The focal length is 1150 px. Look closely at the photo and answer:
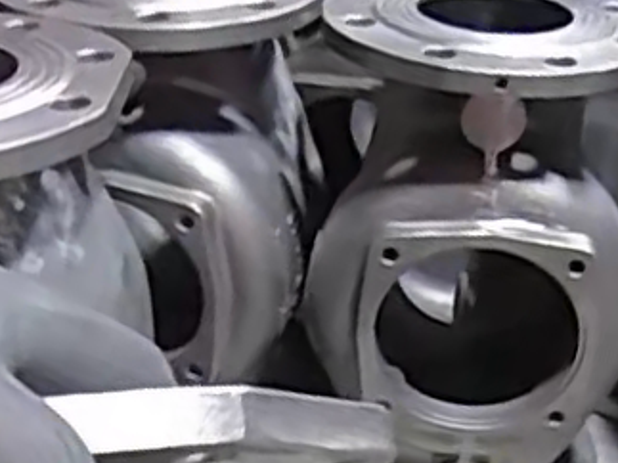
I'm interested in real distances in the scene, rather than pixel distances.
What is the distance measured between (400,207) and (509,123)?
0.085m

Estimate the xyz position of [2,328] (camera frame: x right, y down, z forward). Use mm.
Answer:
(-73, 24, 291)

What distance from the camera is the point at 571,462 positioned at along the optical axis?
0.839 m

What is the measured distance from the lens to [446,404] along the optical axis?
0.764 meters

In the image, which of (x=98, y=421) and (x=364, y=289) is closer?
(x=98, y=421)

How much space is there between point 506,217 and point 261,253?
0.562 feet

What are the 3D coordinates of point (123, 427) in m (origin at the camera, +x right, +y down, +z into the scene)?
(-0.046, 0.049, 0.295)

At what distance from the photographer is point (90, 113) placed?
0.568 metres

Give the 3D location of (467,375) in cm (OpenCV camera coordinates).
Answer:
(11.1, 10.1, 79.5)

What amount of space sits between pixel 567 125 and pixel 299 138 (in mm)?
220

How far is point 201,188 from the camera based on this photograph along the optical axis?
2.447 ft

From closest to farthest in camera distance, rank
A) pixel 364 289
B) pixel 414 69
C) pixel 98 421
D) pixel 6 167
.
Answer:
pixel 98 421
pixel 6 167
pixel 414 69
pixel 364 289

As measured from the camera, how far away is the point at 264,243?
0.766m

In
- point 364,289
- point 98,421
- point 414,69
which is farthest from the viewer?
point 364,289

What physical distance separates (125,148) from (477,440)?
29.8 cm

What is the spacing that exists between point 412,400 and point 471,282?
171mm

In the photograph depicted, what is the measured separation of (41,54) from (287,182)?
0.729 ft

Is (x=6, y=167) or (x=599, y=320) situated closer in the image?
(x=6, y=167)

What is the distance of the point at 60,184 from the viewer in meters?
0.612

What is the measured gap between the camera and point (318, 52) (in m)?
0.884

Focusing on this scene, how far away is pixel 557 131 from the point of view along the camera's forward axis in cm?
71.6

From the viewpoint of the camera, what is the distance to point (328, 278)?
0.749 m
